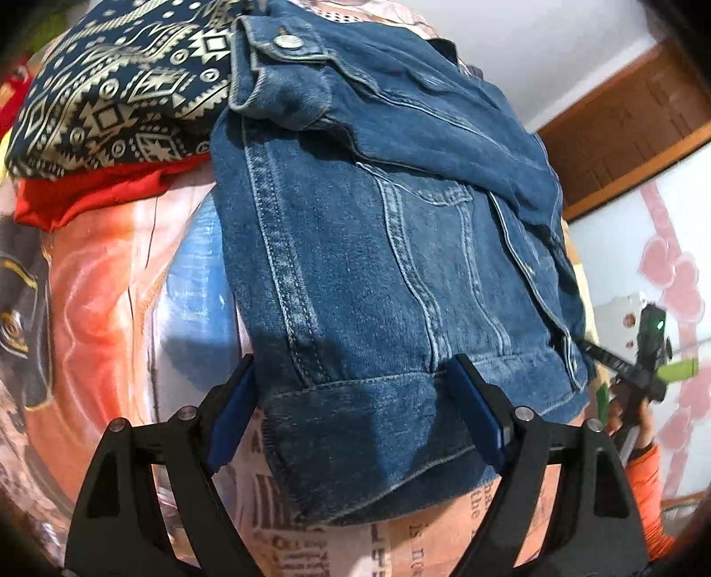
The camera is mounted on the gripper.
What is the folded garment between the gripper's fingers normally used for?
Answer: It is worn on the upper body over other clothes.
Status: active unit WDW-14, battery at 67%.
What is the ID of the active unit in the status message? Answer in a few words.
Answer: WDW-14
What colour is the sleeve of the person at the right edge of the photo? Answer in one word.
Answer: Orange
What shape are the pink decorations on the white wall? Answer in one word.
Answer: Hearts
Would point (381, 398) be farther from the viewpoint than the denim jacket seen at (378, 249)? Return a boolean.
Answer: False
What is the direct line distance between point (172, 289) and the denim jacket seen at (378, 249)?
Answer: Roughly 10.7 centimetres.
